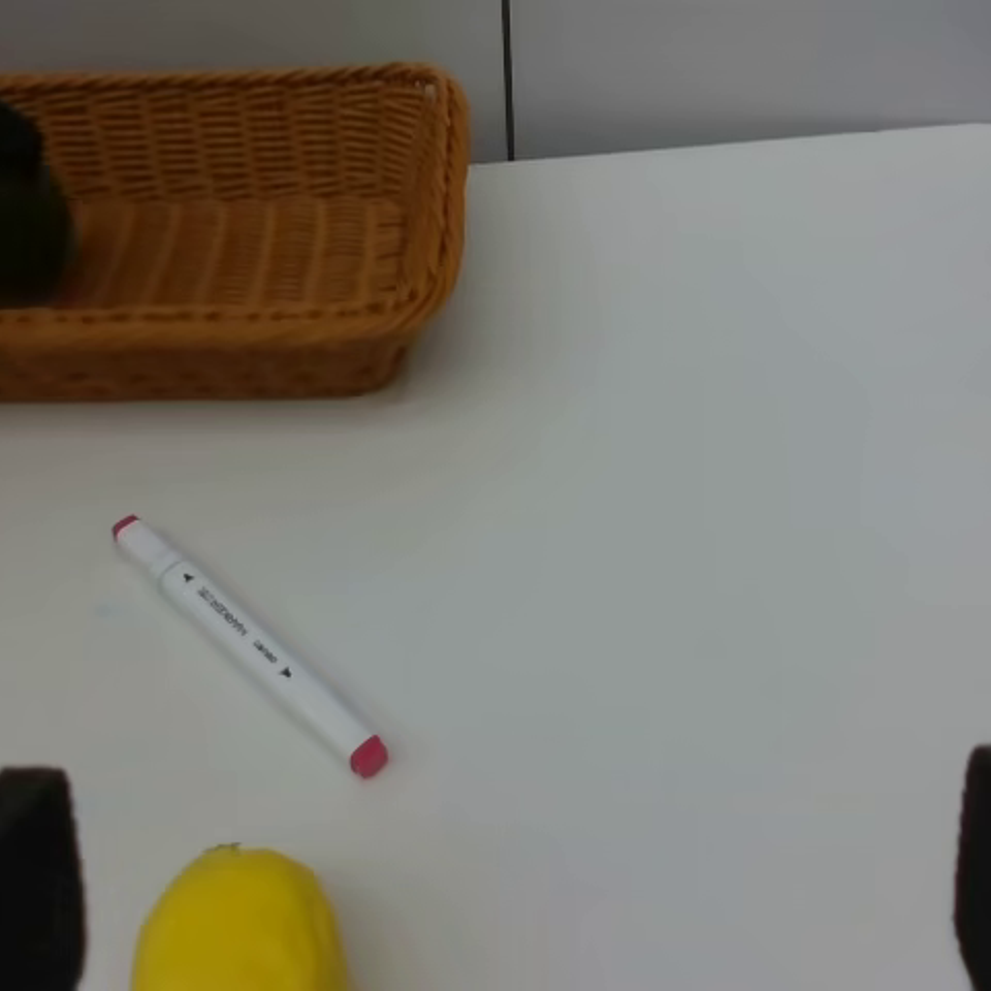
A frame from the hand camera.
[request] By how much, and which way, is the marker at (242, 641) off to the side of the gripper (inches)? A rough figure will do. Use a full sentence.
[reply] The lateral offset of the marker at (242, 641) from the gripper fingertips is 3 inches to the left.
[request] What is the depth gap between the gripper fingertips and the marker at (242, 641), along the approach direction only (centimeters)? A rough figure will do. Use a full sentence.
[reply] The axial distance from the jaws to the marker at (242, 641) is 29 centimeters.
